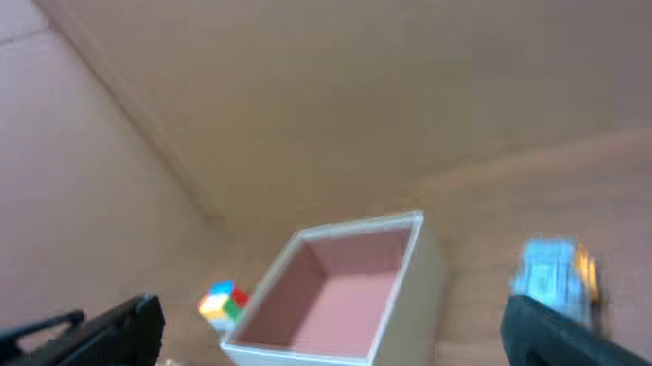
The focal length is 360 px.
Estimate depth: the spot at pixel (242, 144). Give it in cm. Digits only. 89.2
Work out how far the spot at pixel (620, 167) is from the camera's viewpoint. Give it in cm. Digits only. 45.2
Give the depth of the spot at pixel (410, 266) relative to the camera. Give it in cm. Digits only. 34.9
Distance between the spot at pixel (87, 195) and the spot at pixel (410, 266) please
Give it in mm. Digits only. 882
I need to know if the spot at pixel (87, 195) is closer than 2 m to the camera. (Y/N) Y
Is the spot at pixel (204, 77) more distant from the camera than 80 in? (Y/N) N
